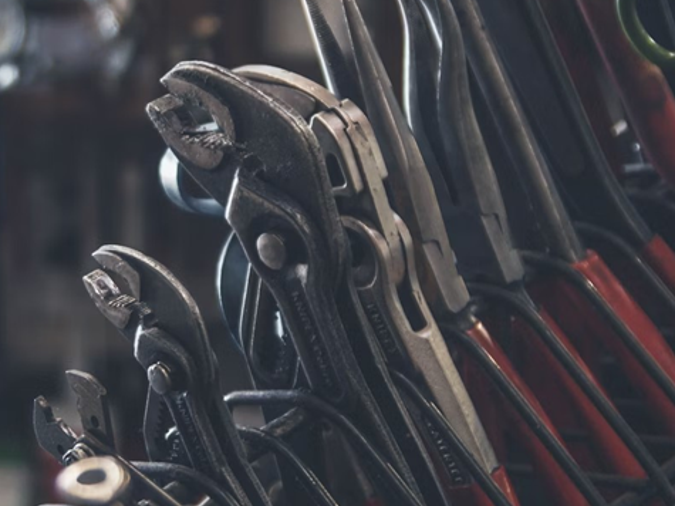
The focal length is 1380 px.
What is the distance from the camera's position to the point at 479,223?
581 millimetres

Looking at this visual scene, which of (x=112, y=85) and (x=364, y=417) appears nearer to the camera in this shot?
(x=364, y=417)

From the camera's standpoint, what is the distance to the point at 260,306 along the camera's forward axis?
56cm

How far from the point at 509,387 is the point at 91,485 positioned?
22cm

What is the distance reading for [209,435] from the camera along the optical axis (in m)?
0.50

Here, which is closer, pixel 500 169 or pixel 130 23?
pixel 500 169

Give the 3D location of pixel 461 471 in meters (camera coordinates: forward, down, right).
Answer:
(0.55, 0.09, 0.05)

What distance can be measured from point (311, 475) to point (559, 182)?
0.64 feet

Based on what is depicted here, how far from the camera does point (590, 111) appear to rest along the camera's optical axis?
0.63 metres

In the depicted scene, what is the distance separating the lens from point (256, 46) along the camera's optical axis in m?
1.34

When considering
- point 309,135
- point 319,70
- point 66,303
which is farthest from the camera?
point 66,303

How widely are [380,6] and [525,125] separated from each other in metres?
0.58

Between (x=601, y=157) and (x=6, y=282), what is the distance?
3.76 ft

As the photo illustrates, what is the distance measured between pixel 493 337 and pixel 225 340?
2.83ft

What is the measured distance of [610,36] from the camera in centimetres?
62

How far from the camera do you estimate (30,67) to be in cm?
150

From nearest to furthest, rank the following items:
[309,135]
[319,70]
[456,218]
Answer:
[309,135], [456,218], [319,70]

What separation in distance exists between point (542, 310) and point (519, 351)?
0.02 metres

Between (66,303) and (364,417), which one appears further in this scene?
(66,303)

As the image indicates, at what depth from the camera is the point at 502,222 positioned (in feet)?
1.93

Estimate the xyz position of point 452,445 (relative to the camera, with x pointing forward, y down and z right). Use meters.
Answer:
(0.54, 0.07, 0.04)

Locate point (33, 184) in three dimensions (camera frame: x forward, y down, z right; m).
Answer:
(1.64, -0.08, -0.37)

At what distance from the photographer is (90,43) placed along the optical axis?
4.93 ft
